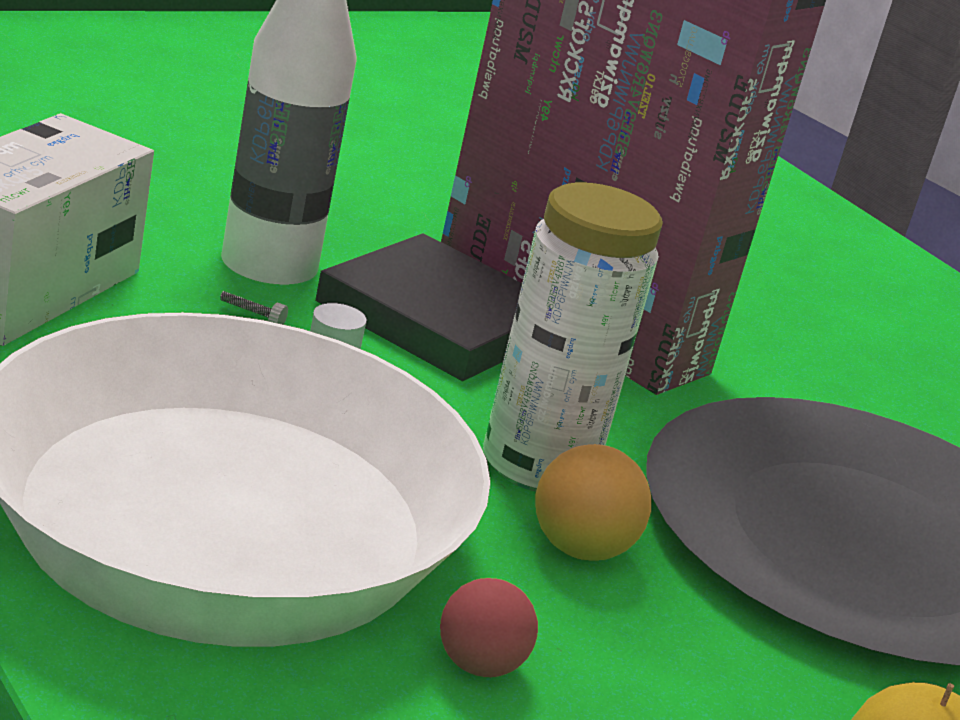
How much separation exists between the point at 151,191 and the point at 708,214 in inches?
14.75

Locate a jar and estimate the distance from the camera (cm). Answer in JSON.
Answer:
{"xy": [572, 328], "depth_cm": 87.4}

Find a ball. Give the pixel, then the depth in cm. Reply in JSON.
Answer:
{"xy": [593, 502], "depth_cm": 84.5}

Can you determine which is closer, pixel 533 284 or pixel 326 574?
pixel 326 574

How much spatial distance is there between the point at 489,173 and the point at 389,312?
126 millimetres

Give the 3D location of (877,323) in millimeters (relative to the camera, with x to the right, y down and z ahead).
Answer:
(268, -25, 1203)

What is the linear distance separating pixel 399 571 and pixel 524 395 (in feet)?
0.399

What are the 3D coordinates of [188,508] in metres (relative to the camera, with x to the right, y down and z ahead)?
(-0.138, 0.070, 0.840)

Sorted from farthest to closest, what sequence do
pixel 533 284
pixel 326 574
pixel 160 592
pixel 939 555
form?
pixel 939 555 → pixel 533 284 → pixel 326 574 → pixel 160 592

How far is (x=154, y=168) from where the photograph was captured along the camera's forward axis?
3.872 ft

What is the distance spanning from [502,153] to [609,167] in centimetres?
8.3

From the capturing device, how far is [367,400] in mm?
917

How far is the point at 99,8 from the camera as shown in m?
1.422

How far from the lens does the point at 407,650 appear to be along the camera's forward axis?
2.582ft

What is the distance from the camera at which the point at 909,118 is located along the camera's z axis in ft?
10.557

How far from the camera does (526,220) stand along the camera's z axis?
1.085m

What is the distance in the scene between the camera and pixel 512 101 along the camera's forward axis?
1.072 metres

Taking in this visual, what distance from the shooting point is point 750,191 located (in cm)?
101.2

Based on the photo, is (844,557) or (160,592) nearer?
(160,592)
